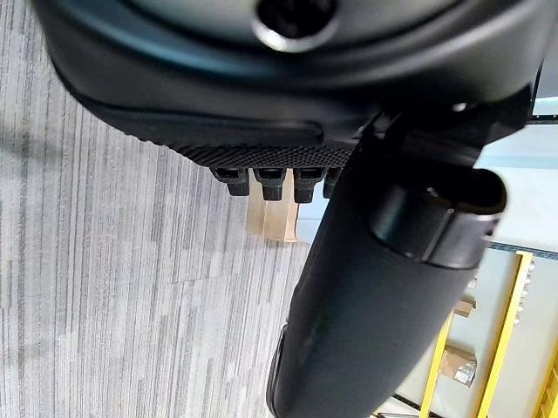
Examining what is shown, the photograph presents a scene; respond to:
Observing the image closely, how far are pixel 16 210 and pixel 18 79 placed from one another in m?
0.251

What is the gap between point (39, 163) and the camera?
538 mm

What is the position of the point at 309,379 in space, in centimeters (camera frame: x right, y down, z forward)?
(0.5, 4.6, 7.7)

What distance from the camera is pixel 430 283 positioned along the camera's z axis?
0.200 ft

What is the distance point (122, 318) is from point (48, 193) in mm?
377

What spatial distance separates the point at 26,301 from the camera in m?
0.564

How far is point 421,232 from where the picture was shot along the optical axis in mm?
56

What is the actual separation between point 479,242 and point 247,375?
143.1 centimetres

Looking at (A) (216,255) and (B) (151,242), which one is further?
(A) (216,255)

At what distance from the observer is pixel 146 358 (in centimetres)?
82.1

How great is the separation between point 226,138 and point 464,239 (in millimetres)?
59

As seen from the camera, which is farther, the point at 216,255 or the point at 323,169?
the point at 216,255

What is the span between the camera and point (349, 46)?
42 mm

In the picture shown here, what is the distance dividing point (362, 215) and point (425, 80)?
2.8 centimetres

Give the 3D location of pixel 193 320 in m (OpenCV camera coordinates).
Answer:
(-0.347, 0.353, 0.936)

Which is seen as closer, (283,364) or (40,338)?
(283,364)

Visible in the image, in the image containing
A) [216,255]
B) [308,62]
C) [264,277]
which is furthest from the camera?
[264,277]

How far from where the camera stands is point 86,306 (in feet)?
2.169

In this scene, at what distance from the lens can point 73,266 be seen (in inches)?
24.51

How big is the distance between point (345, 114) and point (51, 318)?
2.712 feet

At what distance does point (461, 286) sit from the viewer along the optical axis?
0.063 meters

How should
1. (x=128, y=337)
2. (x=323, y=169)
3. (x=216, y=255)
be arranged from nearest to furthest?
(x=323, y=169)
(x=128, y=337)
(x=216, y=255)

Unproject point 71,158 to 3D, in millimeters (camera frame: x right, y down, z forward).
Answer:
(-481, -136, 579)
